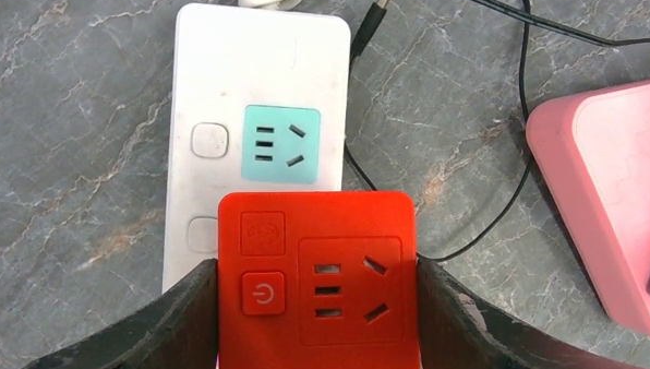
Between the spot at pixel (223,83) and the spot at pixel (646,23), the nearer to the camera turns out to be the spot at pixel (223,83).
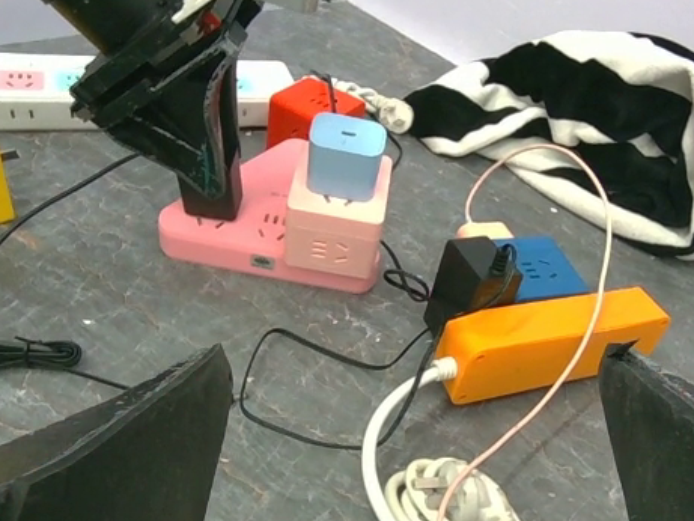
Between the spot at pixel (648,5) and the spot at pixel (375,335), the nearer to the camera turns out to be the spot at pixel (375,335).
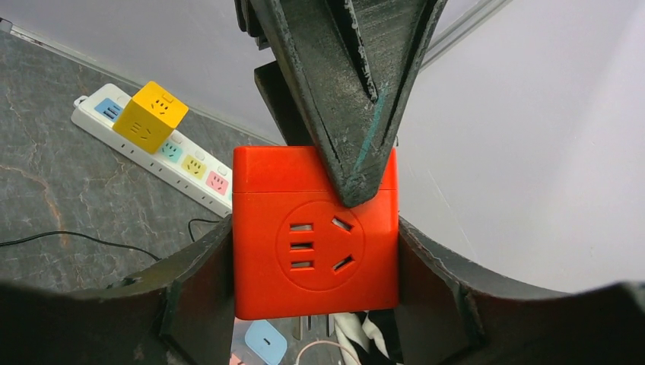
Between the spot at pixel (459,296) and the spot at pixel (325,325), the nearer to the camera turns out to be the spot at pixel (459,296).
